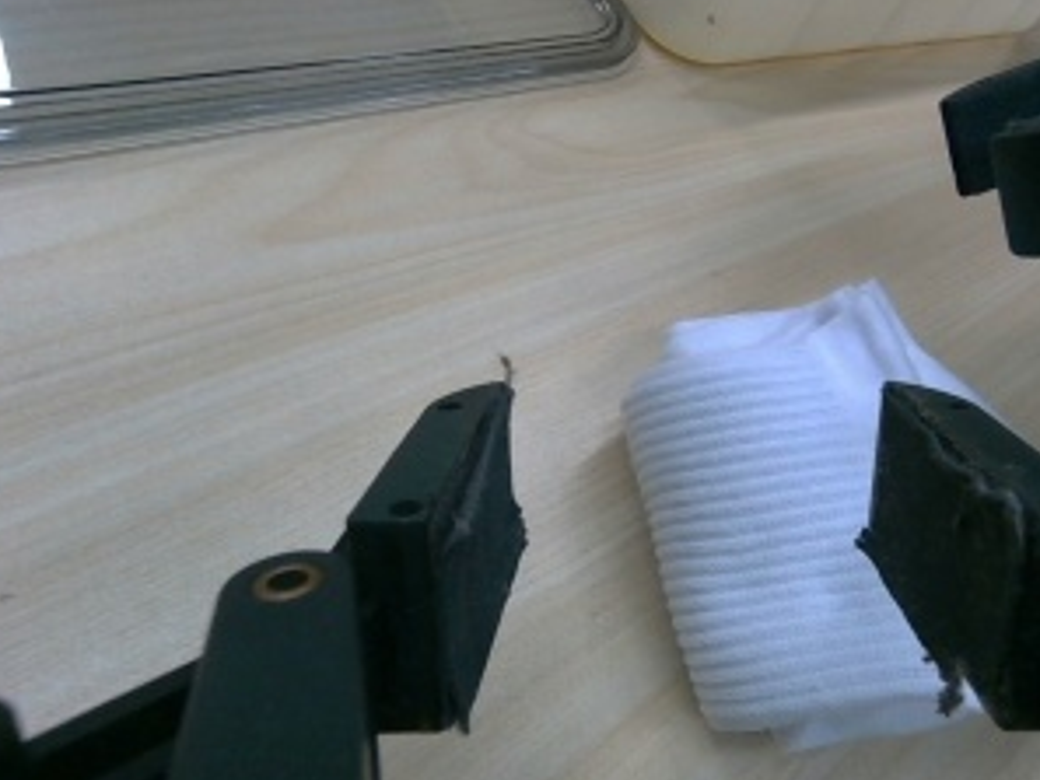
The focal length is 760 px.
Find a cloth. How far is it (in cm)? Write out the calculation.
Pixel: (754, 407)
Edge pixels: (781, 312), (873, 736)
Span in the image = sqrt((873 - 781)**2 + (736 - 312)**2) = 434 px
True span ~ 9.5 cm
Distance from the camera = focal length * true span / span in the image = 760 * 9.5 / 434 = 16.6 cm
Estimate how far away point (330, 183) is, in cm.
19.4
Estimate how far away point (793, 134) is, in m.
0.28
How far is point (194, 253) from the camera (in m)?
0.17
